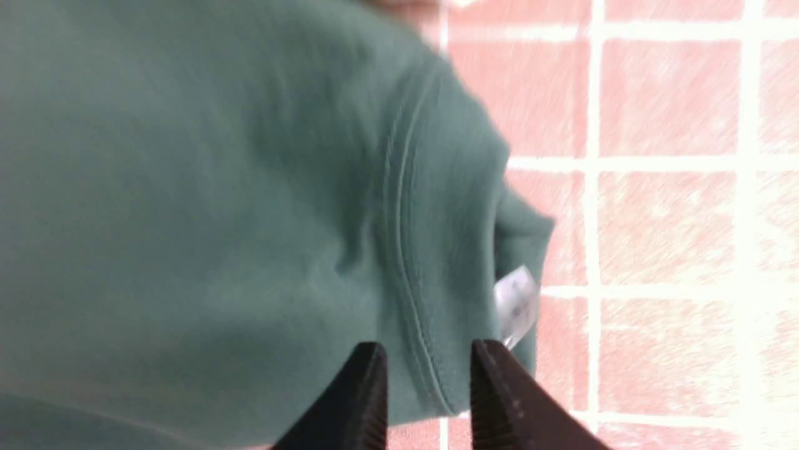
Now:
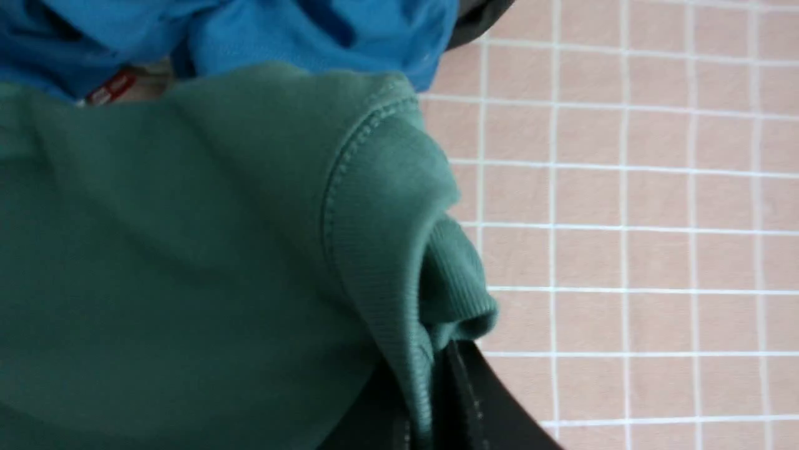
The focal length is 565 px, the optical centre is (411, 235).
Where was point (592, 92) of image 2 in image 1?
out of view
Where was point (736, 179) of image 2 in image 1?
out of view
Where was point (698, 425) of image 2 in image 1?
out of view
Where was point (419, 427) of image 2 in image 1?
on the gripper
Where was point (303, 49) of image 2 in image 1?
out of view
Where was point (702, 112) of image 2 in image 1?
out of view
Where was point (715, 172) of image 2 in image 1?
out of view
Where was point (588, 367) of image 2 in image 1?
out of view
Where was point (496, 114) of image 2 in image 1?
out of view
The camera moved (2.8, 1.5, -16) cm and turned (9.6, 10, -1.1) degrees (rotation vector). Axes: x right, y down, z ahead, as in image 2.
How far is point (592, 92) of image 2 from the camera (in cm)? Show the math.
In image 1: out of view, so can't triangulate
Depth ≈ 37.7 cm
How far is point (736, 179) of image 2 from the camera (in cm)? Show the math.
In image 1: out of view, so can't triangulate
Depth ≈ 38.3 cm
